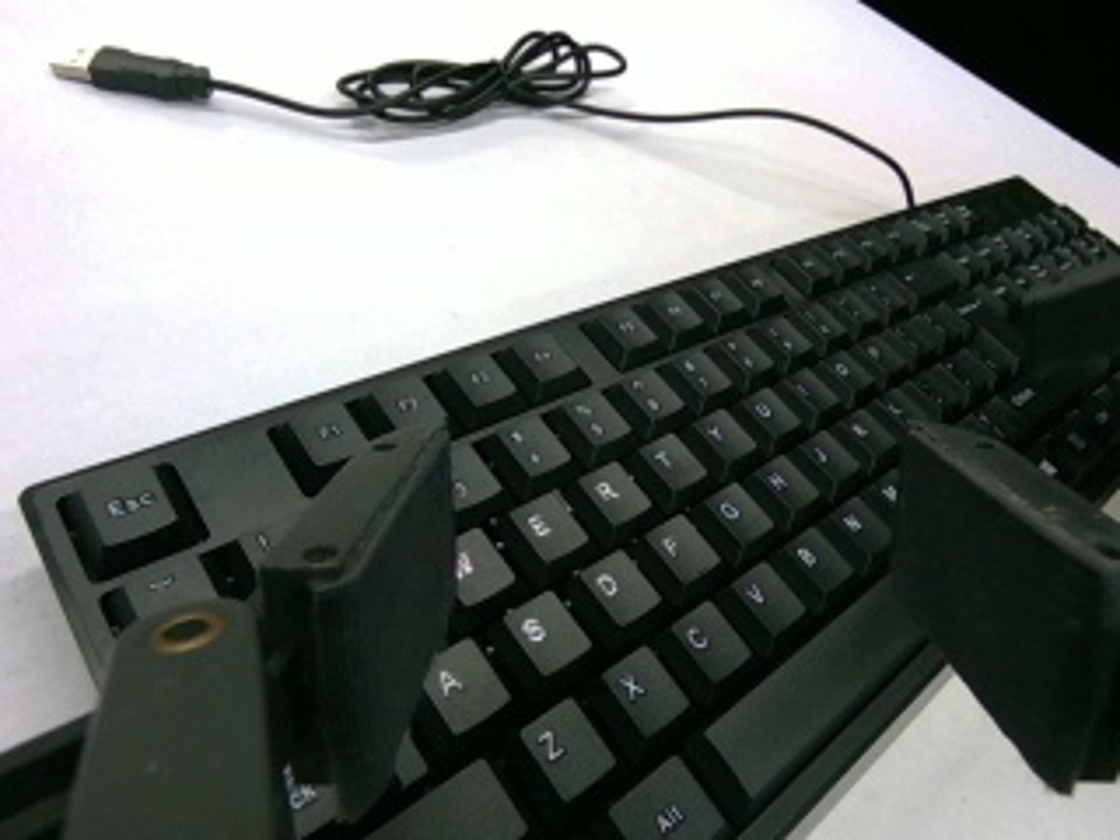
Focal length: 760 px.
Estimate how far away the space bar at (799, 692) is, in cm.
14.5
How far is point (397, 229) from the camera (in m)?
0.246
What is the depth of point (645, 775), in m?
0.140
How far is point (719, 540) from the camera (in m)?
0.175
